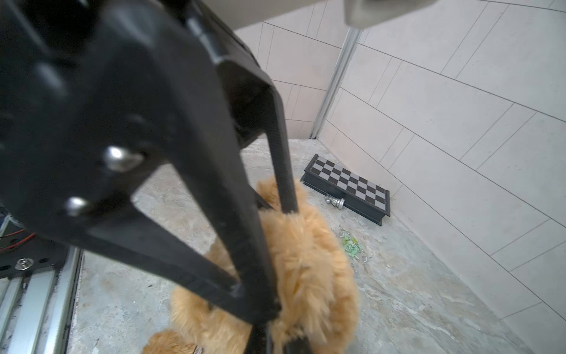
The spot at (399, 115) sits 23.0in from the camera.
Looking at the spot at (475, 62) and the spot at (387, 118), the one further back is the spot at (387, 118).
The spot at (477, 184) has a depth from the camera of 17.9in.
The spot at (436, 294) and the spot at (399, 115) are 17.5in apart.
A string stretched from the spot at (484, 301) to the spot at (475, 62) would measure 20.0in.
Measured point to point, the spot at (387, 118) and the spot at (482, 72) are 8.2in apart.
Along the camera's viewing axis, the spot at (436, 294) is 16.7in out.
